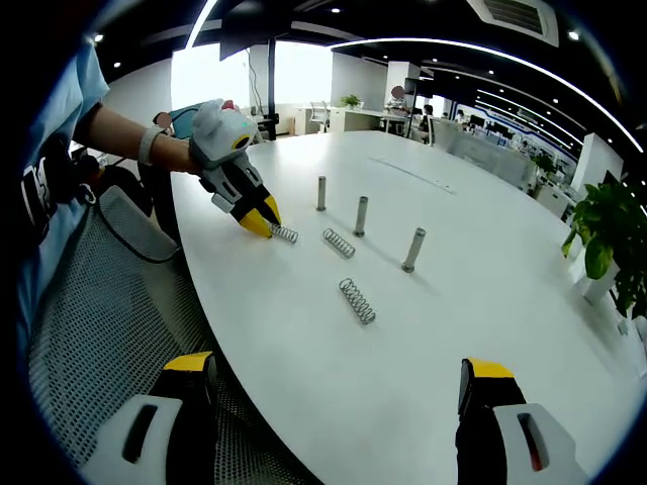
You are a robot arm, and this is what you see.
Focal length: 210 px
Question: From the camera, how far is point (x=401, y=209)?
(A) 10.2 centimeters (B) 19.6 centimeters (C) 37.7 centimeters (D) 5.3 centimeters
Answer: (C) 37.7 centimeters

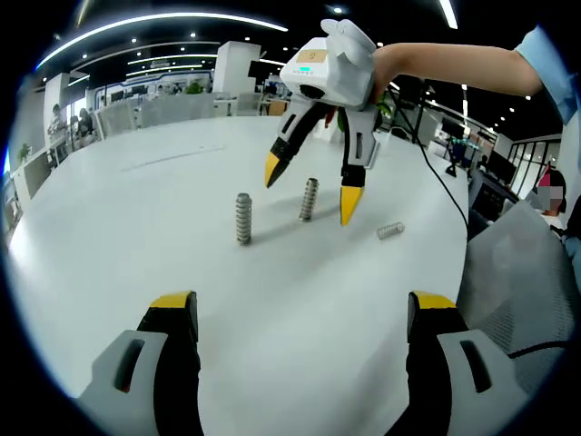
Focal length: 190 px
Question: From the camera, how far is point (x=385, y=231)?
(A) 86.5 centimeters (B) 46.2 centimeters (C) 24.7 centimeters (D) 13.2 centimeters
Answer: (C) 24.7 centimeters

